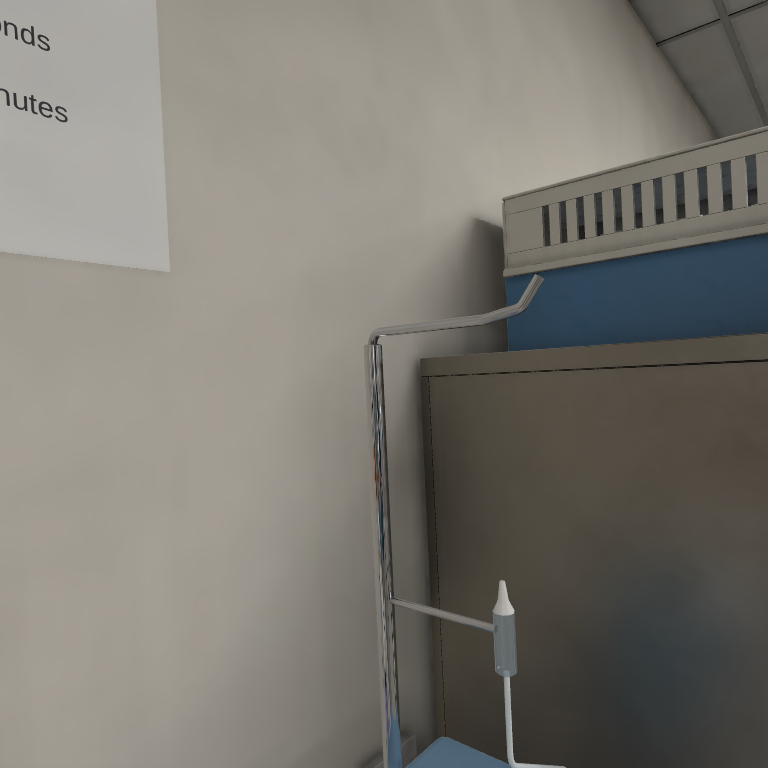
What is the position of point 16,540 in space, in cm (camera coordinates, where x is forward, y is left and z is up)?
(47.2, 30.6, -13.0)

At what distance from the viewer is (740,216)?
2.613ft

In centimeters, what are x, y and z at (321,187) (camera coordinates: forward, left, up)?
(75.6, 8.3, 26.2)

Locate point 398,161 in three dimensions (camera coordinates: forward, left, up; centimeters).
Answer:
(88.6, -2.3, 34.7)

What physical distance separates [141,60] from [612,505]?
0.73 meters

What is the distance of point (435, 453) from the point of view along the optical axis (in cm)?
89.1

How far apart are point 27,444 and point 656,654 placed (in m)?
0.72

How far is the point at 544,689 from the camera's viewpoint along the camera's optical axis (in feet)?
2.58

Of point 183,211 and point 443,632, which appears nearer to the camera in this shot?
point 183,211

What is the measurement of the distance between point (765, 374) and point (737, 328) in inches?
8.87

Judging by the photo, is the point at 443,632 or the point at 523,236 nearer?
the point at 443,632

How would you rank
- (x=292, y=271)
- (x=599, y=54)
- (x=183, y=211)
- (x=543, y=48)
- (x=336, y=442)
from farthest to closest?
(x=599, y=54)
(x=543, y=48)
(x=336, y=442)
(x=292, y=271)
(x=183, y=211)

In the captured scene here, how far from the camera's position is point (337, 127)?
0.78 metres

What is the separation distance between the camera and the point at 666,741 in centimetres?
68.8

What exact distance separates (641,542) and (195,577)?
52.5 centimetres

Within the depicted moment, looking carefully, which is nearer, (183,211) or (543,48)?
(183,211)

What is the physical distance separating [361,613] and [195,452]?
1.159 feet

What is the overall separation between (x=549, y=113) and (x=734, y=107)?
1.94 metres

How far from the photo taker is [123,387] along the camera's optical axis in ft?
1.79

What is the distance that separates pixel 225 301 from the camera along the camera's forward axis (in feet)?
2.08

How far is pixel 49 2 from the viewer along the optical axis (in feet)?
1.65

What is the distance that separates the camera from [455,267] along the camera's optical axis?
1.00m

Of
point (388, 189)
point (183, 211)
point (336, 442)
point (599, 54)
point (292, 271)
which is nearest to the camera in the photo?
point (183, 211)
